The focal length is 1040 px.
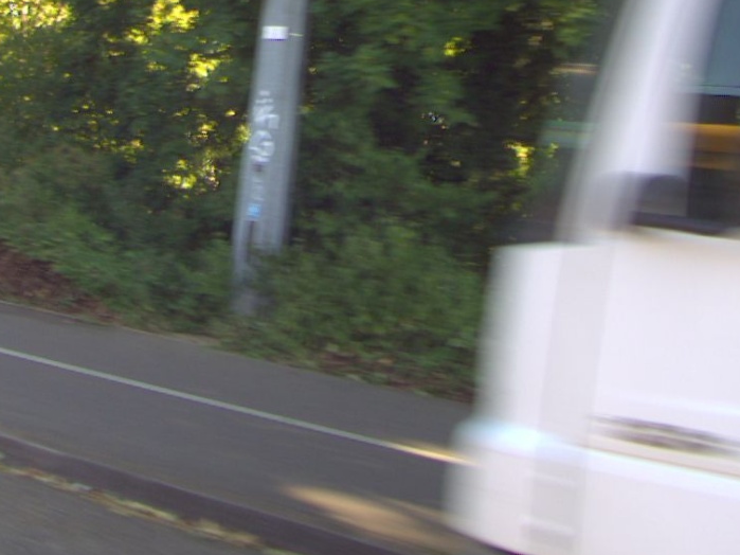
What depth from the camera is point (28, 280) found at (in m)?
10.0

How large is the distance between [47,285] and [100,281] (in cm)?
70

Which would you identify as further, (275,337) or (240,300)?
(240,300)

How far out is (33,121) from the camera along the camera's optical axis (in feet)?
46.7

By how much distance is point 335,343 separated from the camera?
9.33 meters

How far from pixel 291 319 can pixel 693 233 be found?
6.92m

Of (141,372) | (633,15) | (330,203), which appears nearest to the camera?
(633,15)

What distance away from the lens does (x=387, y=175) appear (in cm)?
1000

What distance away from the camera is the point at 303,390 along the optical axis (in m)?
8.11

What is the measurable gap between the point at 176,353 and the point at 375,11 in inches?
142

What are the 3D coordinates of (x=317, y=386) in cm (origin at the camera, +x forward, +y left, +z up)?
(834, 44, -82)

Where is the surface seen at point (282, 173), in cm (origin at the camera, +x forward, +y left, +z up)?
(1005, 85, 96)

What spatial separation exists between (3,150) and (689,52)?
10.7 meters

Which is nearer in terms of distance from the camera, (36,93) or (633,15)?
(633,15)

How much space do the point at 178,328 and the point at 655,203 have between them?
7913mm

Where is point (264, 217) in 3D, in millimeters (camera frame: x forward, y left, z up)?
(10022, 1027, 542)

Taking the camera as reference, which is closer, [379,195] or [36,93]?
[379,195]

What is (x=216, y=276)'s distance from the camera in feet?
32.3

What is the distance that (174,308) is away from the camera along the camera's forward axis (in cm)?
992

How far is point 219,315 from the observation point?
9.97 m

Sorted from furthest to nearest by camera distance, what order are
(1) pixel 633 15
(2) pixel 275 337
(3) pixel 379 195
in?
(3) pixel 379 195 → (2) pixel 275 337 → (1) pixel 633 15

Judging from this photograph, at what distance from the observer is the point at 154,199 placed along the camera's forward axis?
1305cm

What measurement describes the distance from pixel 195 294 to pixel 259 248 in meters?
0.77
